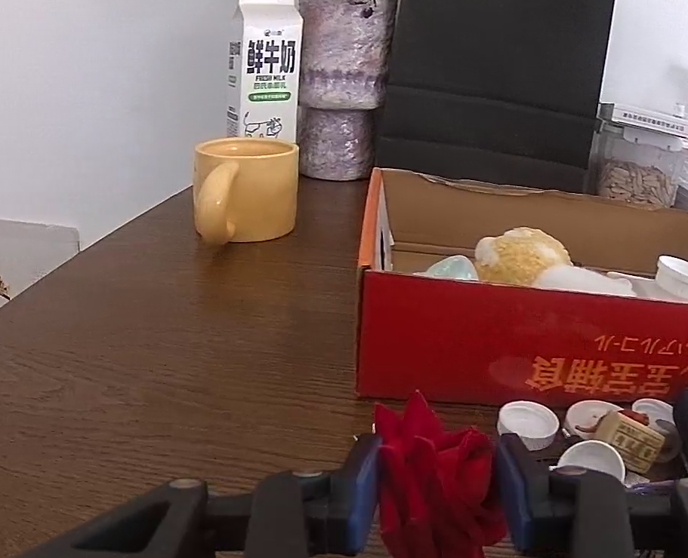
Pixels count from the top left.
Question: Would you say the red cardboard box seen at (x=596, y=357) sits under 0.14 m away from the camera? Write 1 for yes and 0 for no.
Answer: 0

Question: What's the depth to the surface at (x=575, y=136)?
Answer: Roughly 61.8 cm.

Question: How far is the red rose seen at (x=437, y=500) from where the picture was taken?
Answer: Roughly 13.0 cm.

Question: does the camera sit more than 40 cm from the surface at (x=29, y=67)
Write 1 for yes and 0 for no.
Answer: 1

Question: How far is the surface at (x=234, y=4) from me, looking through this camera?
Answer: Roughly 75.9 cm.

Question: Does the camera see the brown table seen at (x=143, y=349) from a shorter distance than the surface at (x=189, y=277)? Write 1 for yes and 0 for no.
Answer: 1

